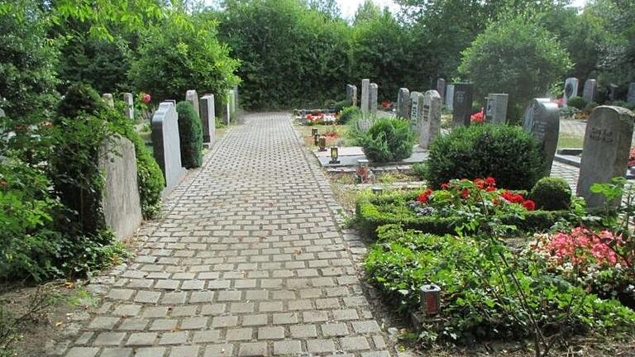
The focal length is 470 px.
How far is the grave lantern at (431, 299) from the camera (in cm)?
333.8
